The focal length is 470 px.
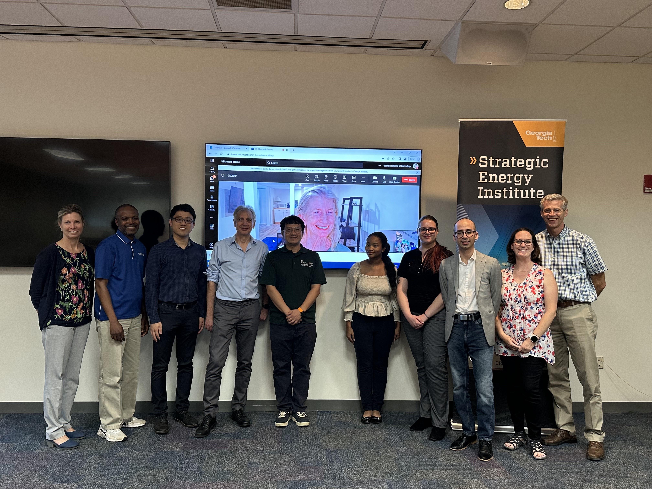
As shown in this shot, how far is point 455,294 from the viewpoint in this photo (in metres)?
3.21

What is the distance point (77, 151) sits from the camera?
3859 millimetres

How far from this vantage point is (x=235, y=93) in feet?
13.2

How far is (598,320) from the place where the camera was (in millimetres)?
4148

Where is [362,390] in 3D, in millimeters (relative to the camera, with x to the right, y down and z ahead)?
(300, 1198, 3832)

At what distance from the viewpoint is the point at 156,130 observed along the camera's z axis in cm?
398

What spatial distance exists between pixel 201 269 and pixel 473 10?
9.06ft

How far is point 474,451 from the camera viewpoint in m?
3.23

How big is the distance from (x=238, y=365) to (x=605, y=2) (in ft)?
12.3

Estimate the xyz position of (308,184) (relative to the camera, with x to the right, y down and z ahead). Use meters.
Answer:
(-0.15, -0.51, 3.99)

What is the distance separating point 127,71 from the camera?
3.96 m

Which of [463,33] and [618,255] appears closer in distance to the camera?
[463,33]

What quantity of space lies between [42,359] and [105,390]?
101cm

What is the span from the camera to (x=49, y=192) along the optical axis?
3834mm

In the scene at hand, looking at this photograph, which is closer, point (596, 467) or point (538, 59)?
point (596, 467)

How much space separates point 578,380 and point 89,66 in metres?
5.01

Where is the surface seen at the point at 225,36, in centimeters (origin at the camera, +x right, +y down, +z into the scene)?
(-81, -168, 377)

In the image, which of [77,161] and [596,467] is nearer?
[596,467]

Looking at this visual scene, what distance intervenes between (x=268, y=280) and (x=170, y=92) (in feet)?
6.02

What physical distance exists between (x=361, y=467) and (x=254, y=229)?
201cm

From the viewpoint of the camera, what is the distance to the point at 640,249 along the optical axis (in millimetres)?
4195
